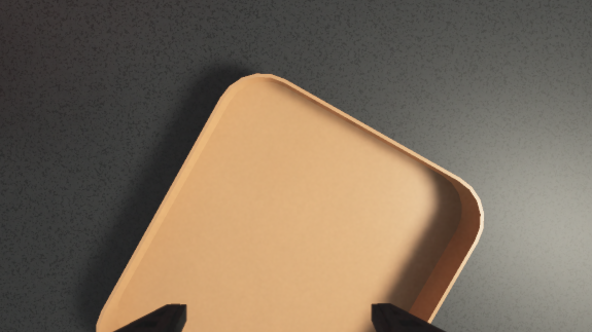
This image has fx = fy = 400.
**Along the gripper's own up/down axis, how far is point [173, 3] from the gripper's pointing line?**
161 mm up

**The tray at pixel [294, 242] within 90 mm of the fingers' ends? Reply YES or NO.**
NO

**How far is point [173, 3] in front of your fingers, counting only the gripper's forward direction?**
215 mm

